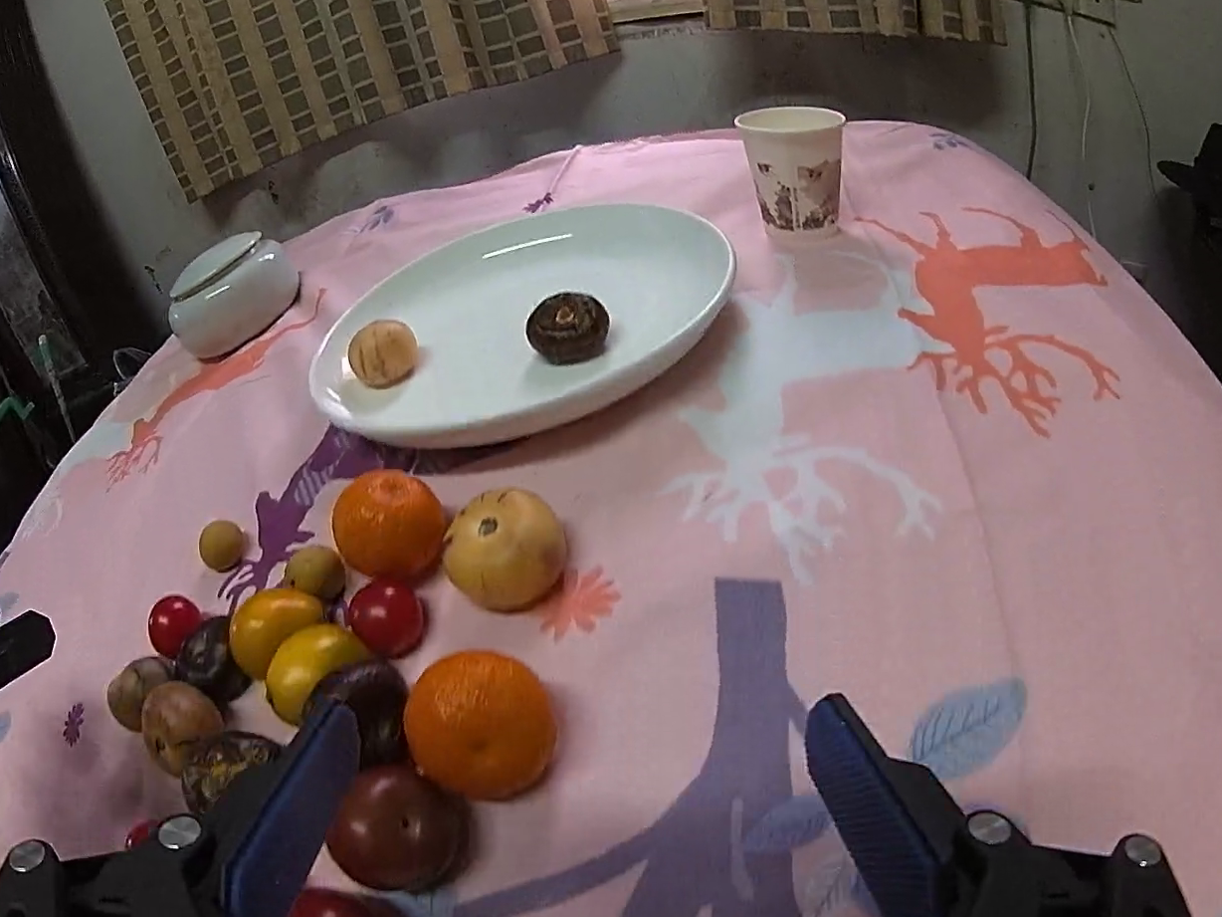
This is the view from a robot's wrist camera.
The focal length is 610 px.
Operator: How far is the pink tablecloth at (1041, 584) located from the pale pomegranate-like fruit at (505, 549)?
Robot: 0.191 metres.
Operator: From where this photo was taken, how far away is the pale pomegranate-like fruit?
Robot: 0.213 metres.
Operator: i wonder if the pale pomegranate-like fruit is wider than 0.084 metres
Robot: Nope.
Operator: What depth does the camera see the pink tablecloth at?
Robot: 0.169 metres.
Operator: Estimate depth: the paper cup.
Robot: 0.318 metres.
